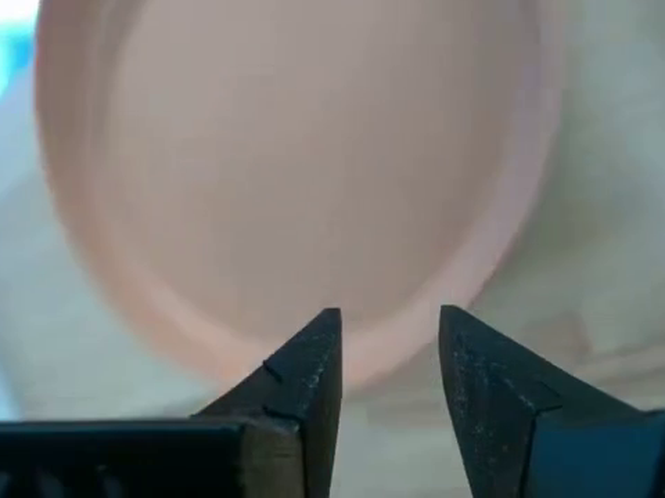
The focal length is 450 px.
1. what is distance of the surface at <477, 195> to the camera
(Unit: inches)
Around 5.8 inches
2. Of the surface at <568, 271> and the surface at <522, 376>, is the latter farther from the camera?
No
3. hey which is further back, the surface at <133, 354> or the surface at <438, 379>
The surface at <438, 379>
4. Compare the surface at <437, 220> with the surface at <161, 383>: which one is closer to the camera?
The surface at <437, 220>
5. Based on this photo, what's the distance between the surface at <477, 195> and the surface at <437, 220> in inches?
Around 0.6 inches
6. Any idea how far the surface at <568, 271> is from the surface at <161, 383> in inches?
Around 9.6 inches
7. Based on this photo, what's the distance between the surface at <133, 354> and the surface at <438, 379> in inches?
Around 8.0 inches
